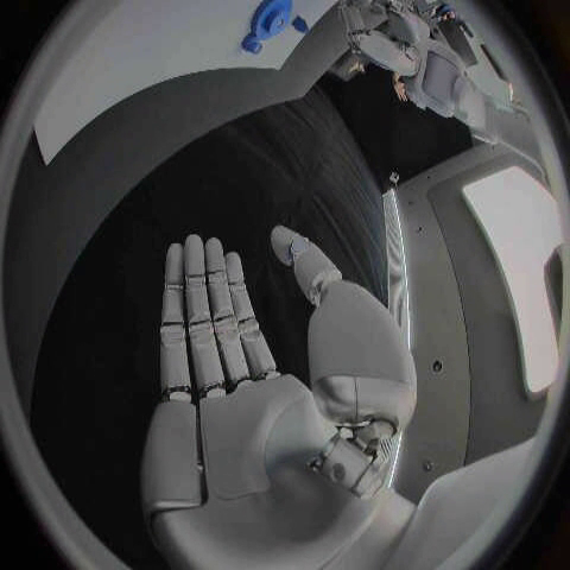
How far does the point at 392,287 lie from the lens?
1663mm

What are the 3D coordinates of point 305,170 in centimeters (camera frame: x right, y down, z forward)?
(17.3, -61.9, 97.3)

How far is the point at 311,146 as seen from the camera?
1.095 metres

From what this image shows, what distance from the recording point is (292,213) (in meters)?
0.816

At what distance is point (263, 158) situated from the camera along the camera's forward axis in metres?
0.738

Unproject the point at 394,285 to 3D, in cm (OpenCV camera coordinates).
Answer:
(140.7, 1.0, 167.0)

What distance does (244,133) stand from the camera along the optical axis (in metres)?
0.684

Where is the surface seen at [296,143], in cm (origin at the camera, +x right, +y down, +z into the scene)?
(11.4, -80.3, 96.6)

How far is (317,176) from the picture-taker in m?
1.062

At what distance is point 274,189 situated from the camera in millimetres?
755

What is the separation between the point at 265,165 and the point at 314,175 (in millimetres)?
454

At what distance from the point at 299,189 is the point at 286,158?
18.0 cm

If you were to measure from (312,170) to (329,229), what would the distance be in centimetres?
37.4

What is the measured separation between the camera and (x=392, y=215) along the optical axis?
7.067ft

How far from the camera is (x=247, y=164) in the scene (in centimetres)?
66.5
